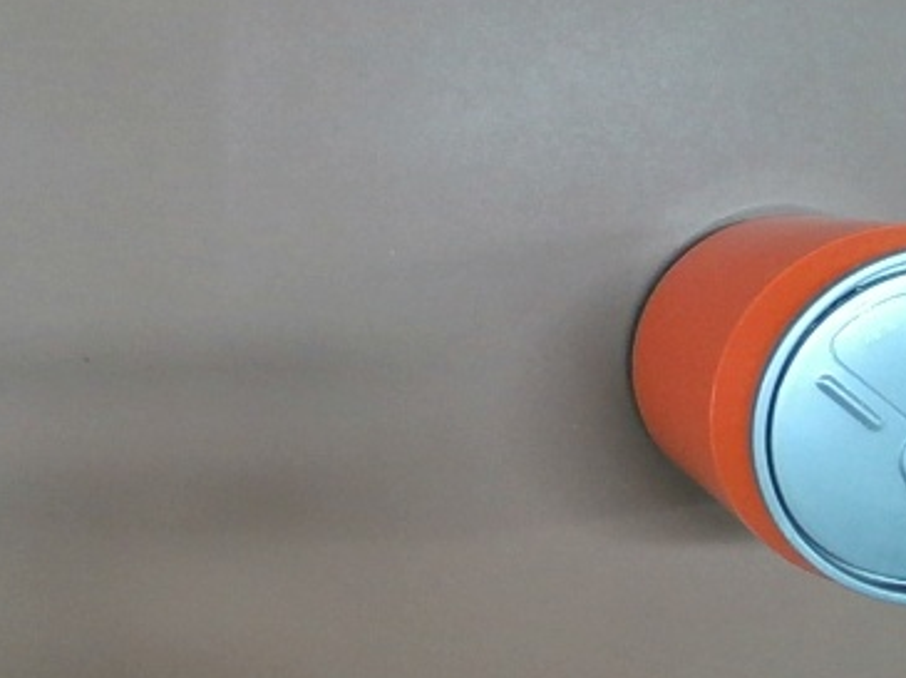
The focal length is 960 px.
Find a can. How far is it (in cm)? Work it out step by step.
Position in the image: (892, 396)
Edge pixels: (864, 591), (890, 225)
Apparent size = √((890 − 864)² + (591 − 225)²) = 367 px
Real size ≈ 16.8 cm
Distance = focal length × real size / apparent size = 960 × 16.8 / 367 = 43.9 cm
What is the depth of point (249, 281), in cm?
64.0
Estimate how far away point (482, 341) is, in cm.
63.5
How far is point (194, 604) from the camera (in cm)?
68.4
